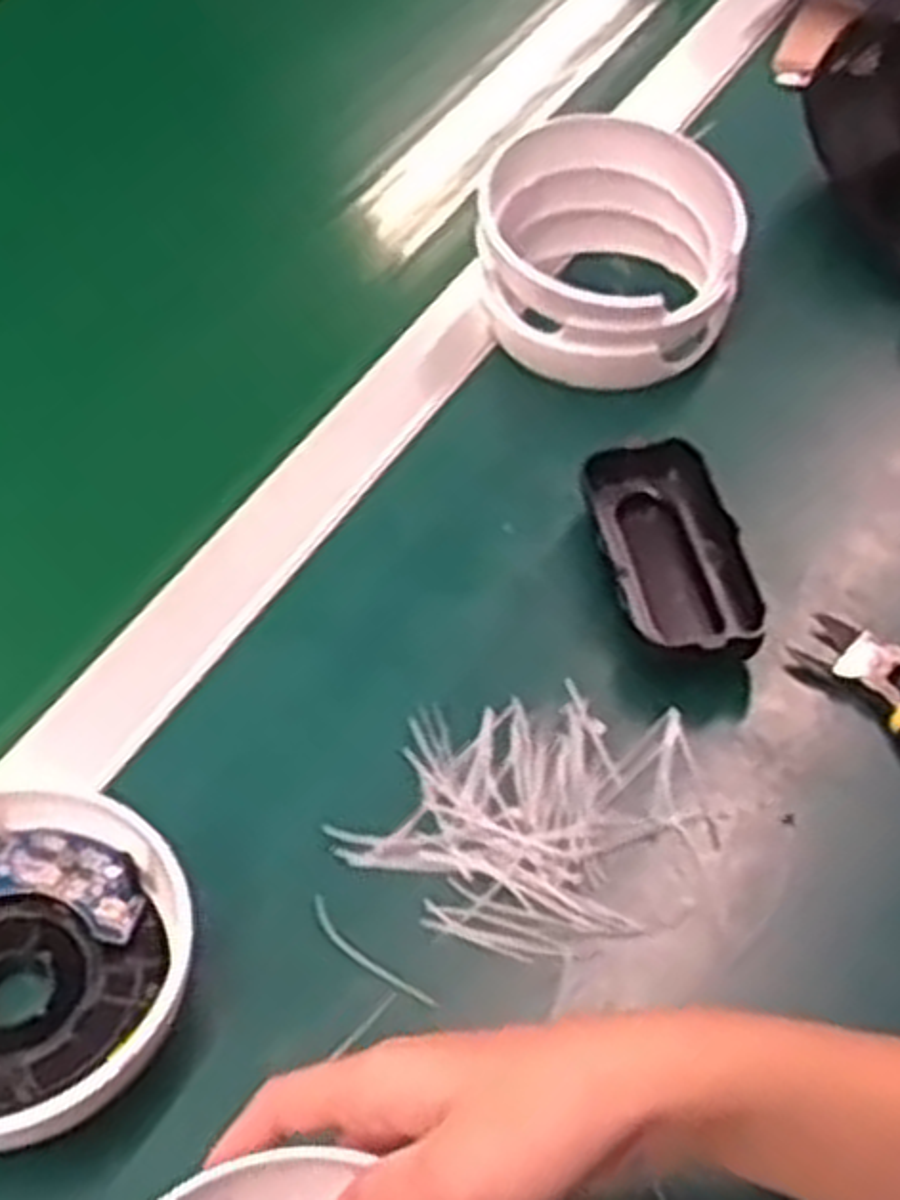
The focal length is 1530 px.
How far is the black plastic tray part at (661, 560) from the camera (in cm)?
60.3
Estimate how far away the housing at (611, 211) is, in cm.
69.4
